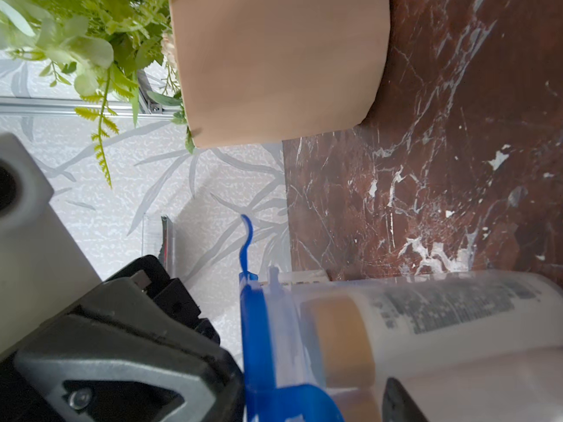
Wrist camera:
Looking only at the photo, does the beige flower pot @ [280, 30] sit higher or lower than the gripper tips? The beige flower pot @ [280, 30] is higher in the photo.
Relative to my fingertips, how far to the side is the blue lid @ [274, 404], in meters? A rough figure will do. Maybe 0.01 m left.
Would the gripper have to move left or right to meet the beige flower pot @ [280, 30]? Left for the beige flower pot @ [280, 30].
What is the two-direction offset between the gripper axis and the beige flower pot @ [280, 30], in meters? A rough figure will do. Go 0.03 m left and 0.11 m up.
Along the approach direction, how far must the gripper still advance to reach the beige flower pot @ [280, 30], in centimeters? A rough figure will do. 21 cm in the pointing direction.
